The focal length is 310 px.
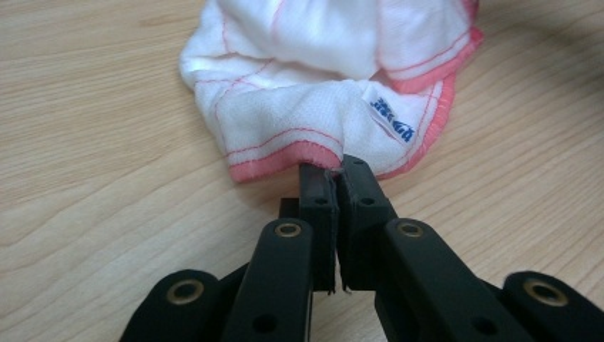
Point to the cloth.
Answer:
[314,79]

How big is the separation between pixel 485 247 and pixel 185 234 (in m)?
0.12

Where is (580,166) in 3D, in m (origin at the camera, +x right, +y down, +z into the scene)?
(0.135, -0.003, 0.149)

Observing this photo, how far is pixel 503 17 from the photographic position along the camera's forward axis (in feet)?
0.68

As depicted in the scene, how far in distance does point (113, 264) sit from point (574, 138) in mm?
219

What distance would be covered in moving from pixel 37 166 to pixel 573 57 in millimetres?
294

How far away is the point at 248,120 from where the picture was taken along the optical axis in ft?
0.36

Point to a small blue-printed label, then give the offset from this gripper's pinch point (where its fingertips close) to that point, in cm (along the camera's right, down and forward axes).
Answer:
(391,117), offset (2.6, -2.9, 0.9)

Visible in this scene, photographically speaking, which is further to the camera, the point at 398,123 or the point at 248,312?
the point at 398,123

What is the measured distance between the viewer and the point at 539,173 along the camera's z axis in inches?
5.71

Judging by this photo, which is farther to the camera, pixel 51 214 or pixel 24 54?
pixel 24 54

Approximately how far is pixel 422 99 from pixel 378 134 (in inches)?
1.61

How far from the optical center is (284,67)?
0.506ft

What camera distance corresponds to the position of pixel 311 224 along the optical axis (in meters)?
0.08

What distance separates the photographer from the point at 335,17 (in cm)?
14.1

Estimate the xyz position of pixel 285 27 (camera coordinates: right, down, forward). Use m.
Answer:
(-0.008, -0.066, 0.142)

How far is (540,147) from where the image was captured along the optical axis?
15.3 centimetres

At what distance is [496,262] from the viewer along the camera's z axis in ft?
0.40
